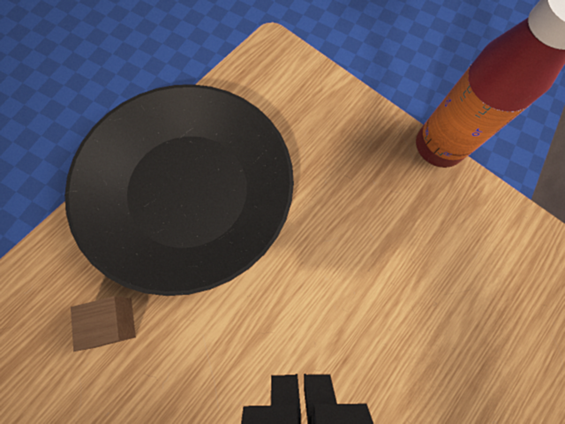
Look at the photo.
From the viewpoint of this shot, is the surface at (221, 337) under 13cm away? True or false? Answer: false
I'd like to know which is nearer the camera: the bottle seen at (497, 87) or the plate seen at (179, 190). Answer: bottle
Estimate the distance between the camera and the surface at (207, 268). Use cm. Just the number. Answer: 24.4
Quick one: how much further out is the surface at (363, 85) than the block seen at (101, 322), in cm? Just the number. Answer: 9.1
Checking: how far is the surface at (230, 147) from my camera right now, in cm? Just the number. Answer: 28.4
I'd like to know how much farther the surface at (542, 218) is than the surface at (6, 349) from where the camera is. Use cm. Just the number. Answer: 3.8
